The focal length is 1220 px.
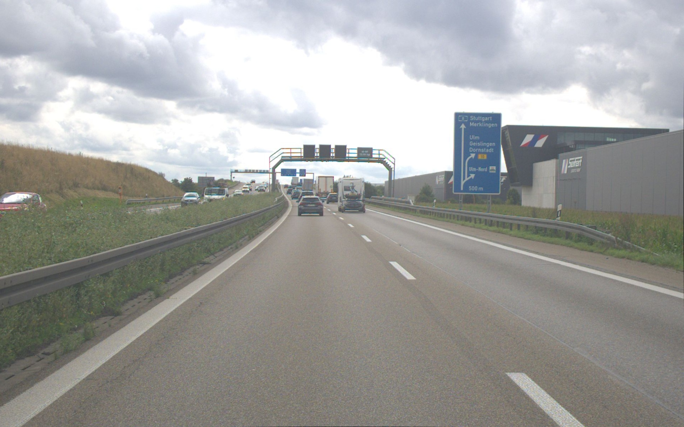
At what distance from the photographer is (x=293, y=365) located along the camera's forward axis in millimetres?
10932

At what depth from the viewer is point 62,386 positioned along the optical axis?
978 centimetres

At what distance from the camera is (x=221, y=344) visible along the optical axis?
1255 centimetres

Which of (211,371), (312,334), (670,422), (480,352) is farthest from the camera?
(312,334)

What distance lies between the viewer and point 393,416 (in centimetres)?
853

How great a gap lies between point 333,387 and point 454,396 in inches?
38.7

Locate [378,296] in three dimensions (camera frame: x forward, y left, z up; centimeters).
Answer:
(1862, -59, -133)

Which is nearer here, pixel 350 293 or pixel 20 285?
pixel 20 285

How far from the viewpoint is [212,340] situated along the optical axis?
12988mm

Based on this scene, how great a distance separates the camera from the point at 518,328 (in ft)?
46.5

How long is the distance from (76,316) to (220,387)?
458 cm

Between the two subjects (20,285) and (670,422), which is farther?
(20,285)

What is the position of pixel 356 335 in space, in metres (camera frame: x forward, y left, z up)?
(13.44, -0.18, -1.38)

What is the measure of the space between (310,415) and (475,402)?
133 cm

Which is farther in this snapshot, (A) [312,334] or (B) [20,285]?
(A) [312,334]

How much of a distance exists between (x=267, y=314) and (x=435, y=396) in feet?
21.6

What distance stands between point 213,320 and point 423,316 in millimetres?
2665

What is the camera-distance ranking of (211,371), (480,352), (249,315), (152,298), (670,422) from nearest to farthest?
(670,422) < (211,371) < (480,352) < (249,315) < (152,298)

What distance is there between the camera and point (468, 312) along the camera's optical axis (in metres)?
16.1

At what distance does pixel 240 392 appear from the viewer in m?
9.55

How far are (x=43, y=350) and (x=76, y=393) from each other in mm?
2541

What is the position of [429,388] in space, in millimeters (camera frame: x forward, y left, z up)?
(9746, -718, -1425)

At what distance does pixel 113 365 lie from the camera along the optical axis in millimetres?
11029
